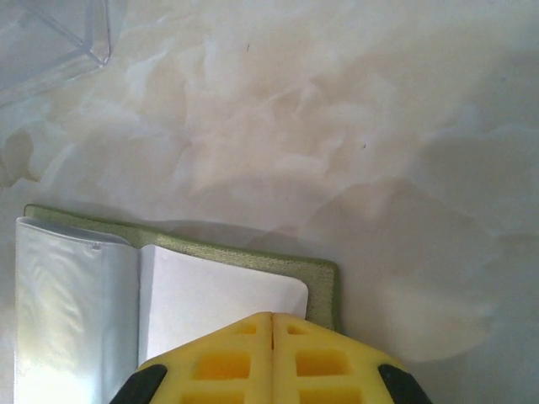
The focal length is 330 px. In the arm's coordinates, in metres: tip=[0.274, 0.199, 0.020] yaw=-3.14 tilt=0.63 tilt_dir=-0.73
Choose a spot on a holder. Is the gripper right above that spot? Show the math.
Holder: pixel (85, 287)
Spot straight below the gripper: (288, 317)
Error right in the picture ≈ -0.075 m
Error up in the picture ≈ 0.004 m
Picture right, in the arm's axes = (cos(yaw), sin(yaw)) = (cos(-3.14), sin(-3.14)) = (-1.000, -0.002)
Picture up, in the arm's axes = (-sin(yaw), cos(yaw)) = (0.002, -1.000)
Move = error right × picture right + error up × picture up = -0.075 × (-1.000, -0.002) + 0.004 × (0.002, -1.000) = (0.075, -0.004) m
New position = tip + move = (0.274, 0.199) + (0.075, -0.004) = (0.349, 0.195) m
Length of the move = √(0.075² + (-0.004)²) = 0.075 m
Lined up (within 0.02 m)? 0.075 ≥ 0.02, so no
